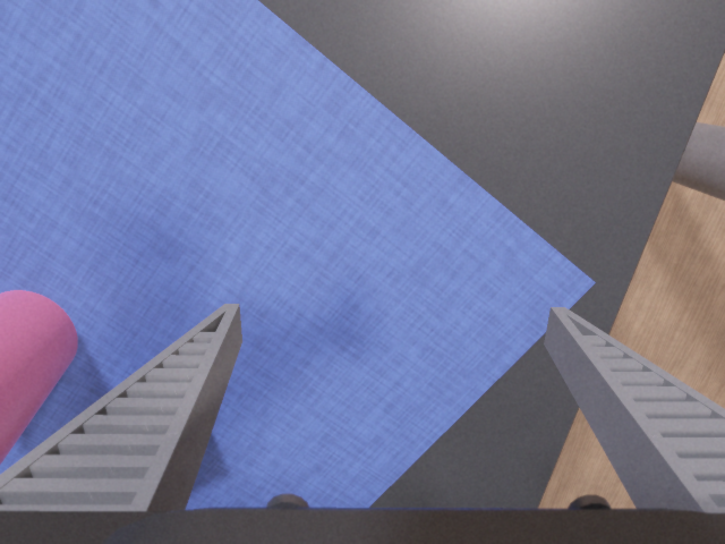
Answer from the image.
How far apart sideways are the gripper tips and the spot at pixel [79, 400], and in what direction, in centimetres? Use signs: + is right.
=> -16.7
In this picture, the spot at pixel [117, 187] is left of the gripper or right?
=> left
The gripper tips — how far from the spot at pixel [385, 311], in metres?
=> 0.165
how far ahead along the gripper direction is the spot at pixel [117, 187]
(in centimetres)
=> 15.1
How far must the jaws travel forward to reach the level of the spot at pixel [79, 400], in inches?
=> 5.6
